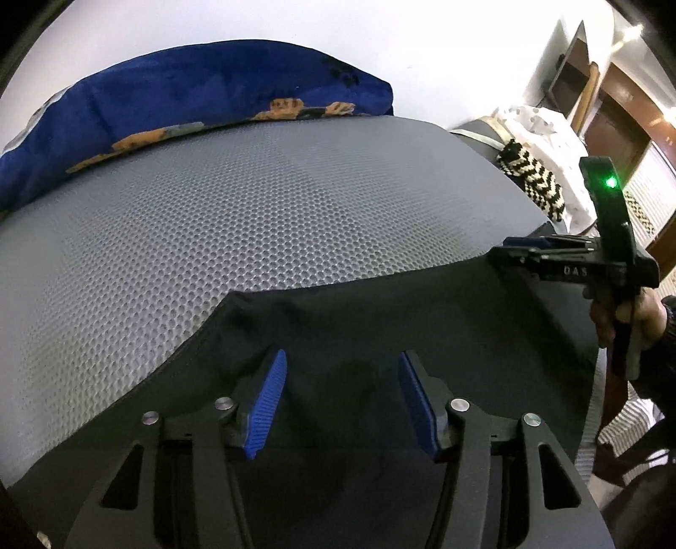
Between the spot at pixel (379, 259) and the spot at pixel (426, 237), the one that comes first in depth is the spot at pixel (379, 259).
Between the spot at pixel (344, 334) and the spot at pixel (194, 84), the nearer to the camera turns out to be the spot at pixel (344, 334).
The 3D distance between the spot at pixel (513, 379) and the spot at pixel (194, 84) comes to 40.9 centimetres.
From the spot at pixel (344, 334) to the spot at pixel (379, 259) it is 7.6 centimetres.
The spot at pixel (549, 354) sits 17.2 centimetres from the camera.
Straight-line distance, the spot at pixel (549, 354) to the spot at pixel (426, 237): 16.5 centimetres.
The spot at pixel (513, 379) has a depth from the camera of 15.3 centimetres.
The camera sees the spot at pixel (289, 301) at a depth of 14.9 centimetres.
